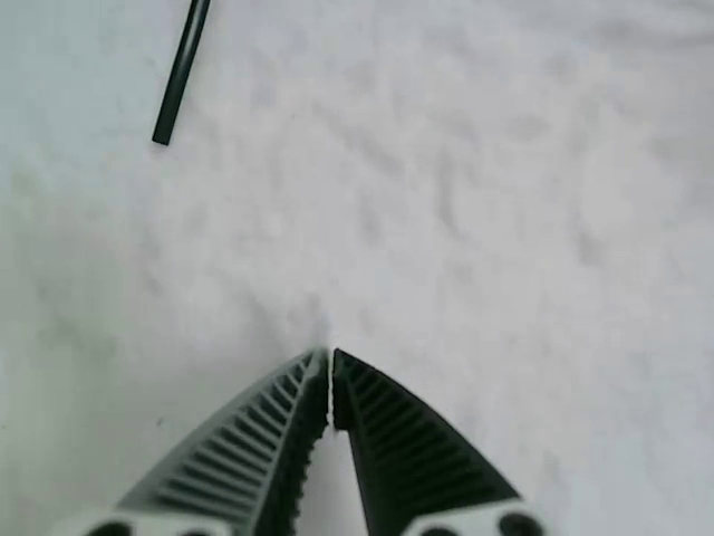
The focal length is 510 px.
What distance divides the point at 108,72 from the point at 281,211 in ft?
0.245

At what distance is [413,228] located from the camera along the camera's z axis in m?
0.162

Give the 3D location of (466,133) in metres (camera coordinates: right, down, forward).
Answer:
(0.039, -0.042, 0.163)

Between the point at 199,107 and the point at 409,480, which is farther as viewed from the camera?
the point at 199,107

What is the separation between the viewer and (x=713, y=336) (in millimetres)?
155

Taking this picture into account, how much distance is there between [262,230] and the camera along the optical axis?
16.4cm

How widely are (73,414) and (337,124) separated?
12.7 cm

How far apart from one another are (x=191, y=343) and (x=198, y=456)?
7.4 cm

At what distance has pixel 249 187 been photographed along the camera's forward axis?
0.538ft

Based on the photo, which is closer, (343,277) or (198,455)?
(198,455)

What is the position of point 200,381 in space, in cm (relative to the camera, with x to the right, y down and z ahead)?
(-4.7, 3.8, 16.2)

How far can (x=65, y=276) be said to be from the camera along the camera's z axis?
0.168 m

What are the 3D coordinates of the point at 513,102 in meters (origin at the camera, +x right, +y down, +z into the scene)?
(0.054, -0.052, 0.164)

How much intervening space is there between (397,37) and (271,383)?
4.57 inches

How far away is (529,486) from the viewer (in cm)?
15.7

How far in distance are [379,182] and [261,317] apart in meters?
0.058

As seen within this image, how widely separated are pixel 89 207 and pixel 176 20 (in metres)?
0.068

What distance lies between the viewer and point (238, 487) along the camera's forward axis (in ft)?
0.282

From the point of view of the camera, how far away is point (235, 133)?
0.165 metres

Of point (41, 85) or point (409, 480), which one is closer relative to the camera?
point (409, 480)

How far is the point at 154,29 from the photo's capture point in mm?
169
